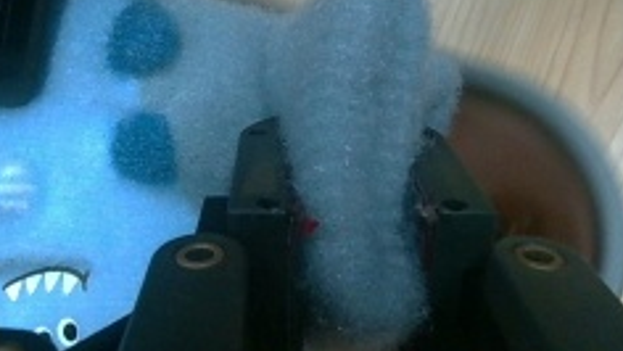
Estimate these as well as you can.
Question: What's the z-distance of point x=6, y=96 from the camera? Don't use digits.
Answer: Nine centimetres

Question: What's the z-distance of point x=481, y=304 from the camera? Don't use digits.
Answer: Eight centimetres

Question: What's the z-distance of point x=104, y=159 from the camera? Don't use digits.
Answer: Ten centimetres

Question: What's the z-distance of point x=545, y=310 from the camera? Don't use digits.
Answer: Six centimetres

